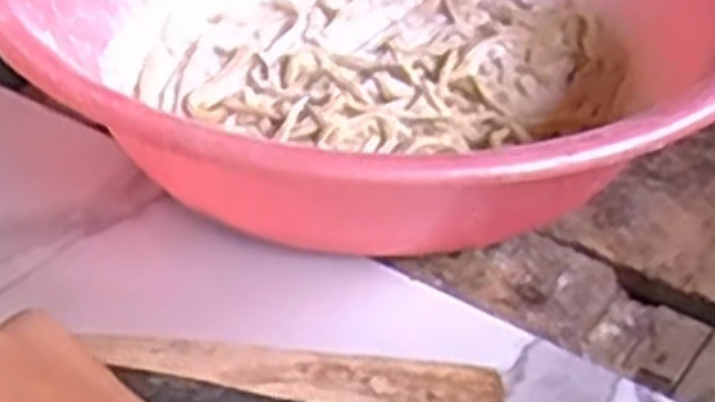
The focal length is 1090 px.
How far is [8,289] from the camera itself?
536mm

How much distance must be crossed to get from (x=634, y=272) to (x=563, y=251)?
0.118 ft

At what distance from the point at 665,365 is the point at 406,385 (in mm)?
524

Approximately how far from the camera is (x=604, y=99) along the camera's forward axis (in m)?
0.63

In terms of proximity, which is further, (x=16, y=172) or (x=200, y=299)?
(x=16, y=172)

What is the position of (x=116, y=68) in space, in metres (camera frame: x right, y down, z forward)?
(-0.141, -0.077, 0.631)

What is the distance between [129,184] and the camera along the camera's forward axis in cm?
59.5

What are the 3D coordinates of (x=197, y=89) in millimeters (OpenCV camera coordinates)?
(-94, -65, 631)

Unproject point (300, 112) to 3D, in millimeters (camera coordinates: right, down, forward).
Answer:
(-31, -49, 595)

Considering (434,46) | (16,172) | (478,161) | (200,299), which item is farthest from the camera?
(434,46)

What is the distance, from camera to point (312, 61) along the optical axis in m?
0.64

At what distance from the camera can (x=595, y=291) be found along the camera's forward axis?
0.54 m

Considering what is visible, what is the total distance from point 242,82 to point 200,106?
0.03 metres

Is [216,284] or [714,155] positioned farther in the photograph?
[714,155]

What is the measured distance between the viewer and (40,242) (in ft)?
1.84

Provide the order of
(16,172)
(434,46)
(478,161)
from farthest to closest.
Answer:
(434,46)
(16,172)
(478,161)

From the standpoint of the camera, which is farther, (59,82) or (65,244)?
(65,244)

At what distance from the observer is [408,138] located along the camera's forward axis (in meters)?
0.58

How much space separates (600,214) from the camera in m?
0.58

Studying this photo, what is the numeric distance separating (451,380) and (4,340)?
18.8 centimetres

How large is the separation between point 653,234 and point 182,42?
30.6cm

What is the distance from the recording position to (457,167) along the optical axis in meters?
0.42

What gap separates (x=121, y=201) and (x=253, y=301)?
0.342 ft
